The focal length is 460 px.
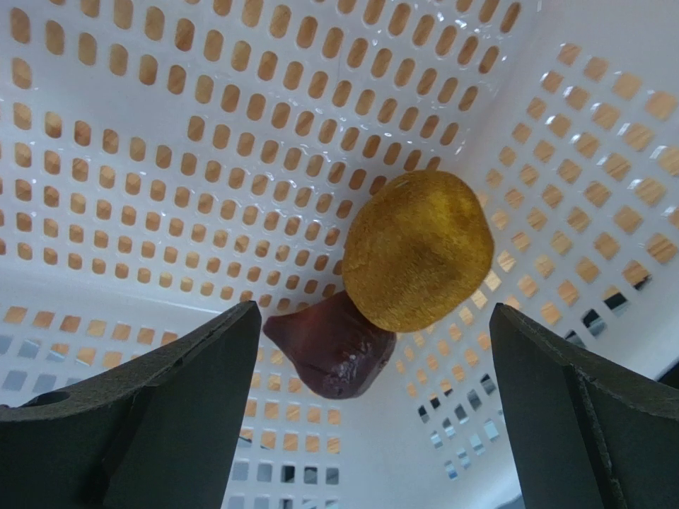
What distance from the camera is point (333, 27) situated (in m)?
0.162

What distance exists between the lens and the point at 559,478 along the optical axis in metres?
0.090

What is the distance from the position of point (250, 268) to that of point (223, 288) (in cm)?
1.8

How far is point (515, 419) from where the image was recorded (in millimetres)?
119

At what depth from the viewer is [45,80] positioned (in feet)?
0.552

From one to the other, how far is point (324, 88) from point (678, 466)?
159 mm

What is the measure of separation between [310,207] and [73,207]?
98mm

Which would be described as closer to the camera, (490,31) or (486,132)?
(490,31)

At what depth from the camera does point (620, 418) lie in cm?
6.7

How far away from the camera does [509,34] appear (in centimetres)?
16.7

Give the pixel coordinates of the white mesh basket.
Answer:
[132, 159]

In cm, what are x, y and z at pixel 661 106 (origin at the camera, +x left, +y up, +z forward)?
(-9.2, 4.3, 12.3)

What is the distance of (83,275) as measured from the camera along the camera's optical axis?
221mm

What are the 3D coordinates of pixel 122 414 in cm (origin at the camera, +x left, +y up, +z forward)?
(3.3, -2.4, 7.2)

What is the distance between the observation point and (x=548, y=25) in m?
0.161

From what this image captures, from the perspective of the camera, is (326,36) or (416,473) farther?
(416,473)

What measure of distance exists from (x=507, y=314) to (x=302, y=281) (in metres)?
0.121

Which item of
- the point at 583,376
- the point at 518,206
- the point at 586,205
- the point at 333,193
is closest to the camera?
the point at 583,376
